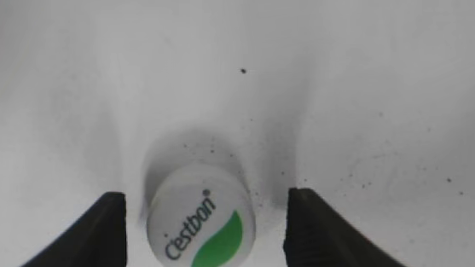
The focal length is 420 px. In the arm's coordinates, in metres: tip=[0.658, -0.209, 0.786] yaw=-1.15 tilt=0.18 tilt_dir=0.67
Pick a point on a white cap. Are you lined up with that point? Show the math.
White cap: at (202, 230)
Where the gripper would land: (207, 221)
Gap right in the picture ≈ -0.001 m
Gap up in the picture ≈ 0.002 m
Picture right, in the arm's axes = (cos(yaw), sin(yaw)) = (cos(-1.15), sin(-1.15)) = (0.408, -0.913)
Picture up, in the arm's axes = (-sin(yaw), cos(yaw)) = (0.913, 0.408)
Move = gap right × picture right + gap up × picture up = -0.001 × (0.408, -0.913) + 0.002 × (0.913, 0.408) = (0.001, 0.002) m
New position = tip + move = (0.658, -0.209) + (0.001, 0.002) = (0.659, -0.207) m
Distance to move = √(0.001² + 0.002²) = 0.002 m
Lined up (within 0.02 m)? 0.002 < 0.02, so yes
